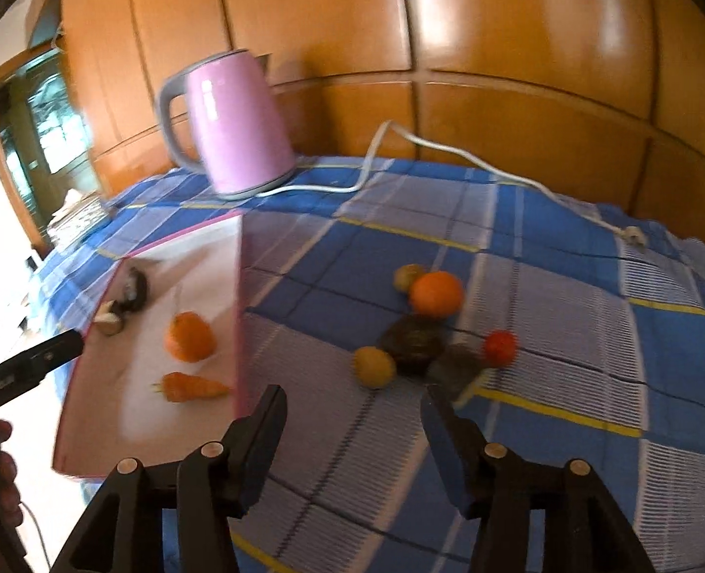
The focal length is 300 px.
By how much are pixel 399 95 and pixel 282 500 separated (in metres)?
0.537

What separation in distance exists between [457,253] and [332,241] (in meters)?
0.131

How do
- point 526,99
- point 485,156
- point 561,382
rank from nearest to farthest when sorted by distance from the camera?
1. point 561,382
2. point 526,99
3. point 485,156

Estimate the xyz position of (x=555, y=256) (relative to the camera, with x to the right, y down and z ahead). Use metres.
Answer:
(0.218, -0.036, 0.274)

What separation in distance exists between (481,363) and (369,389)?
7.5cm

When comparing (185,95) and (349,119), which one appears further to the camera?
(349,119)

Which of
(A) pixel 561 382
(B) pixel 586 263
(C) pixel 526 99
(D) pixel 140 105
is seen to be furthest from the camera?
(D) pixel 140 105

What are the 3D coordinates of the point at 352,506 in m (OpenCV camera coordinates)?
(0.000, 0.119, 0.133)

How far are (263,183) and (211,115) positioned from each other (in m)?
0.140

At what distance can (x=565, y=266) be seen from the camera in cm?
26.1

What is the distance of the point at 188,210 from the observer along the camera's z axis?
0.470 metres

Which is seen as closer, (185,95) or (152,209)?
(185,95)

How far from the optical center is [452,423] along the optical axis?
84 millimetres

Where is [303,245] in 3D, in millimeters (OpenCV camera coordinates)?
(-53, -45, 324)

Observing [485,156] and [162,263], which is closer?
[162,263]

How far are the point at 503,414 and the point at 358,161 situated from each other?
1.460 ft

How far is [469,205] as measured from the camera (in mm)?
356

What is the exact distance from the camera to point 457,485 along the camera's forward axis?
65 mm

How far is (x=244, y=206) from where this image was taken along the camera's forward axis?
42.4 cm

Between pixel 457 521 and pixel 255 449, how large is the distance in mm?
124

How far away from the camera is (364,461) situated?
15.4 cm

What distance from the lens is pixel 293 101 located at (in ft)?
1.673

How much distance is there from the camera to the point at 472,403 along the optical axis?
0.176 m
